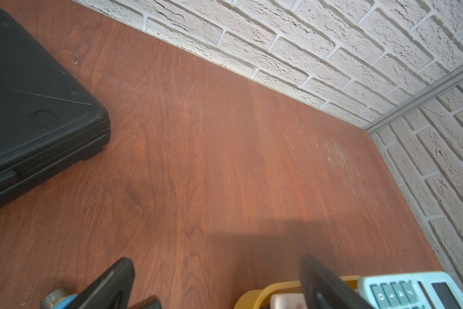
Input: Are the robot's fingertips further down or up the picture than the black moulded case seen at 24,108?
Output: In the picture, the robot's fingertips appear further down.
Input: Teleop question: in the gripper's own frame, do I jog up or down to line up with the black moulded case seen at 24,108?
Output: The gripper should go up.
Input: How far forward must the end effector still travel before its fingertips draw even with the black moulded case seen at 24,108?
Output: Still 4.6 in.
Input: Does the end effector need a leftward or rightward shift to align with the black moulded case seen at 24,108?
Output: That's left.
